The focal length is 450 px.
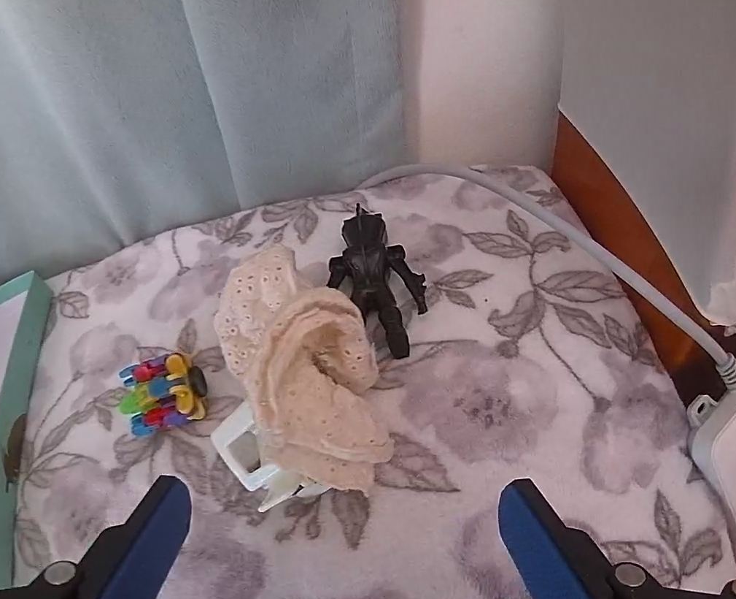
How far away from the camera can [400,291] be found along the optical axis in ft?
0.850

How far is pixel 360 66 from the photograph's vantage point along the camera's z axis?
0.258 meters

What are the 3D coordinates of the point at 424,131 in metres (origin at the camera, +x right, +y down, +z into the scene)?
(0.044, -0.129, 0.326)

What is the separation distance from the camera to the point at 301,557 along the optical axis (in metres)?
0.169

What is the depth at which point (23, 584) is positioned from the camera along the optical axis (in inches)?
6.39

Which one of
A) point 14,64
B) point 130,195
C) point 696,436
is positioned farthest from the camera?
point 130,195

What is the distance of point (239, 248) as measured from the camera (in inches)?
12.14

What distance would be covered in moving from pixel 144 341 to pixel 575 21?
1.134 ft

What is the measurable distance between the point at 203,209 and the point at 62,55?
0.535 feet

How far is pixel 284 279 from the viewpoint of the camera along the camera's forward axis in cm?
20.2

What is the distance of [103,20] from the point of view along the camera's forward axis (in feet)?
0.620

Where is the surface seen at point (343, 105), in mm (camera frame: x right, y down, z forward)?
(-15, -129, 278)

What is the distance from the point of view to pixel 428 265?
269 mm

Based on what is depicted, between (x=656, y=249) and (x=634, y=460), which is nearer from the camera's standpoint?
(x=634, y=460)

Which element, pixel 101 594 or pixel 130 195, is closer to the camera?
pixel 101 594

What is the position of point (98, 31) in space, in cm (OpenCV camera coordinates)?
(-15.1, -16.4, 19.3)

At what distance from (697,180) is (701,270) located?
0.042 m

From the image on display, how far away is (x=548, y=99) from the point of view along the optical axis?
30.4 cm

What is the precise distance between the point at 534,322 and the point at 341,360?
0.115m

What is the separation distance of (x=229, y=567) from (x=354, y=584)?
59mm

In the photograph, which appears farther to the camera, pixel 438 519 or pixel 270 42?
pixel 270 42

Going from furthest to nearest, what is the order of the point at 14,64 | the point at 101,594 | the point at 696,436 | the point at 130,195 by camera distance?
the point at 130,195, the point at 14,64, the point at 696,436, the point at 101,594

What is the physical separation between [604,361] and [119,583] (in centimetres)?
22.8
